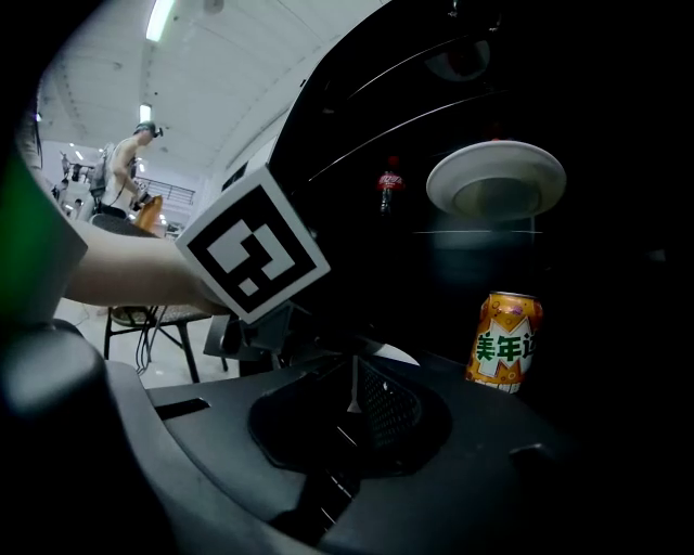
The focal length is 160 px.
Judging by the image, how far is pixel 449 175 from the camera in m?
0.126

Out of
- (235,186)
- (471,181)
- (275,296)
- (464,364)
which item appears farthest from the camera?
(464,364)

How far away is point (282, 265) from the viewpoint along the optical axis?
8.4 cm

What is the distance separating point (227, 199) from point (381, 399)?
0.433 ft

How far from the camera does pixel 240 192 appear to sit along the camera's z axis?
0.064m

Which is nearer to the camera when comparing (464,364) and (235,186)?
(235,186)

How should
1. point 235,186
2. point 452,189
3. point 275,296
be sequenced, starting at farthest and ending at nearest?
point 452,189
point 275,296
point 235,186

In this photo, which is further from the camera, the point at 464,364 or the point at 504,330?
the point at 464,364

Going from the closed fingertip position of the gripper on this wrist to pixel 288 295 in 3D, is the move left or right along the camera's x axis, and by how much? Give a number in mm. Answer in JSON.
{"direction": "left", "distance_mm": 32}

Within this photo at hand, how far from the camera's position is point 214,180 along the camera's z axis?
2173mm

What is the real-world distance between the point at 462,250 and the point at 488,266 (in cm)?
5.6

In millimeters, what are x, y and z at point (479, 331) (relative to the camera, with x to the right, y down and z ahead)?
(125, 54, 137)

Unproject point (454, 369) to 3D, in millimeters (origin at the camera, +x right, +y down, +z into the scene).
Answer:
(162, 150, 223)

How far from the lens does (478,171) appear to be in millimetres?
105

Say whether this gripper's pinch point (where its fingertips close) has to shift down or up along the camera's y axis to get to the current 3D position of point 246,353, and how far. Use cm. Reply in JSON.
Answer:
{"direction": "down", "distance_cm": 2.3}

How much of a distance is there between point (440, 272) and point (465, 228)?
0.326 feet

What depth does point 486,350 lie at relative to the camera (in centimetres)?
12.2

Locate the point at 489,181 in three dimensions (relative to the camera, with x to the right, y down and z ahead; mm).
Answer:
(118, -84, 108)

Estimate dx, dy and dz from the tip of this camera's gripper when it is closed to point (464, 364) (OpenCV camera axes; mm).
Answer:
(194, 97, 124)

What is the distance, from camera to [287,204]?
0.243 feet

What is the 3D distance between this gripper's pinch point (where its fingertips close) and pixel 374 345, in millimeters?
68

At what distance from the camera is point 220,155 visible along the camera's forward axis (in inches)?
77.45

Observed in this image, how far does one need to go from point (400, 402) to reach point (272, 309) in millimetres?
87

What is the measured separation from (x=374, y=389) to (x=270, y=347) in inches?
3.07

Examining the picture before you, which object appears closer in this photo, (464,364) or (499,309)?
(499,309)

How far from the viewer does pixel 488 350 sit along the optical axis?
120 mm

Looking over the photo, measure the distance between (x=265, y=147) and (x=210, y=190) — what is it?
1.751 meters
